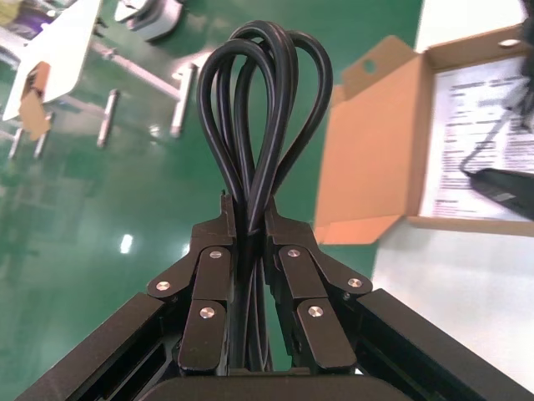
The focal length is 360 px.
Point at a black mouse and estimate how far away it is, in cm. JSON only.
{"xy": [529, 194], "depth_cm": 41.1}
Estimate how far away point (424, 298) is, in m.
0.462
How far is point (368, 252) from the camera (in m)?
0.524
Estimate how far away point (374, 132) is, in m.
0.568
